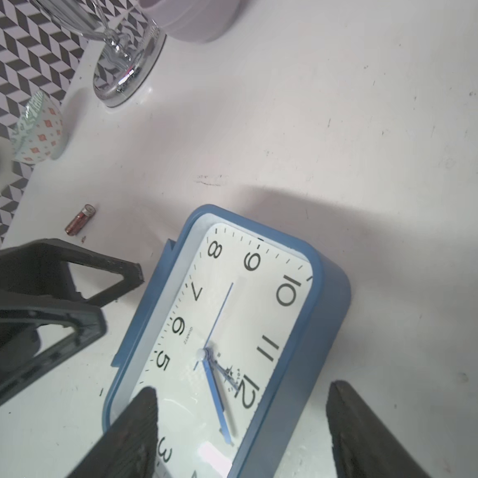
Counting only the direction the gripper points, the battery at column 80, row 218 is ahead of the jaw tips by 23.3 centimeters.
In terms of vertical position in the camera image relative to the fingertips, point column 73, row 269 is further up.
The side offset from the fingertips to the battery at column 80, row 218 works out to 15.8 centimeters to the left.
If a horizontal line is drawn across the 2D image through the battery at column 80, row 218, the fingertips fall below it.
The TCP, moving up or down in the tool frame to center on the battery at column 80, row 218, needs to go 3.8 centimeters down.
